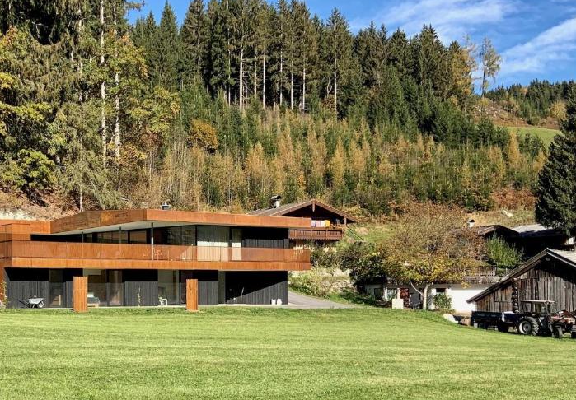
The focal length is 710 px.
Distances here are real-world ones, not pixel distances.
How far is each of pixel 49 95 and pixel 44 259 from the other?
19.5m

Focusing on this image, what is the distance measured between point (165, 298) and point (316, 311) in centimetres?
797

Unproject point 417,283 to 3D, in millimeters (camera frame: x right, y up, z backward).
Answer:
(8085, -5250, -45374)

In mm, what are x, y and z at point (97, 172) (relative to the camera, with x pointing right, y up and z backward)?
(-13013, 1885, -47800)

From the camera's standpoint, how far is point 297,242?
57.2 m

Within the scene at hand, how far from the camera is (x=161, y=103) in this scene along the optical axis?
52.8 m

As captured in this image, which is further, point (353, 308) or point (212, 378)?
point (353, 308)

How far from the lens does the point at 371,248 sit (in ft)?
167

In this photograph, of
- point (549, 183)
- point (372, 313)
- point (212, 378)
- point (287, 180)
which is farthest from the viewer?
point (287, 180)

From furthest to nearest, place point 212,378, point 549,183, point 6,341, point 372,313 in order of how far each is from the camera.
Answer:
point 549,183, point 372,313, point 6,341, point 212,378

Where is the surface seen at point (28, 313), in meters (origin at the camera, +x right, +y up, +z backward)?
(-9.67, -4.26, -25.93)

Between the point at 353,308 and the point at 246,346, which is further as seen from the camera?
the point at 353,308

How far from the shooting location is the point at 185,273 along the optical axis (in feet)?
123

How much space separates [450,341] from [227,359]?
10415 millimetres

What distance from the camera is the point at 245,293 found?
39952mm

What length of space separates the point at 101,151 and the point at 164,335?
34.3 metres

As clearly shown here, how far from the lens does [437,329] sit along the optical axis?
29.8 meters

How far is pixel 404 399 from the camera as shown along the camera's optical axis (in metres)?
10.2

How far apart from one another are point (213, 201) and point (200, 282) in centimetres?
3315

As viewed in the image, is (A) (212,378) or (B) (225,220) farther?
(B) (225,220)

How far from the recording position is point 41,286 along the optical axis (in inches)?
1312

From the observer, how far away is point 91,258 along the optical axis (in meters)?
32.8

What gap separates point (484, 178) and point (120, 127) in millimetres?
43709
